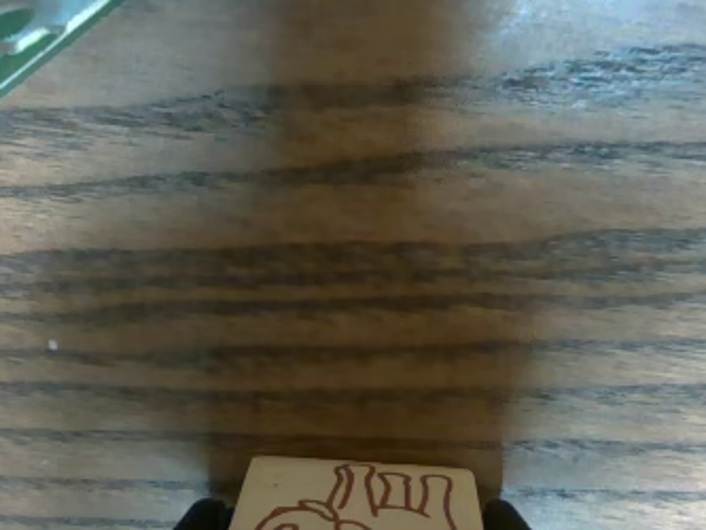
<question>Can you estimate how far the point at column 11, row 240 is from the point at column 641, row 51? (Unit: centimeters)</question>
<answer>8.0 cm</answer>
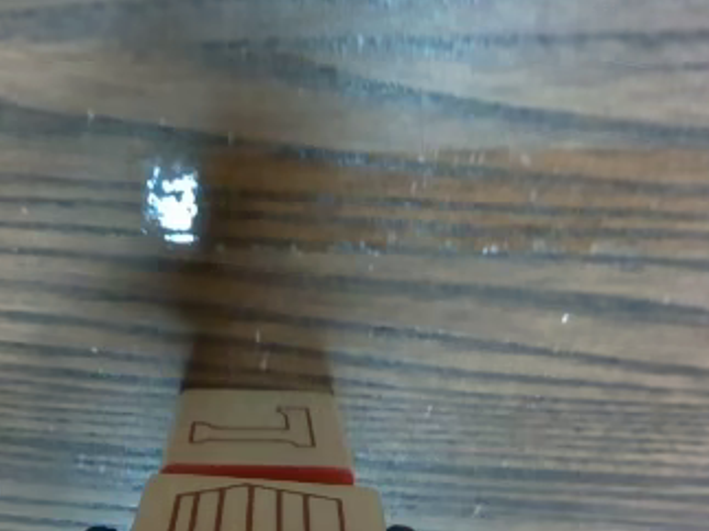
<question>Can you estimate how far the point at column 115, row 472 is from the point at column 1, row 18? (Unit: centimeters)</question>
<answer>8.5 cm</answer>
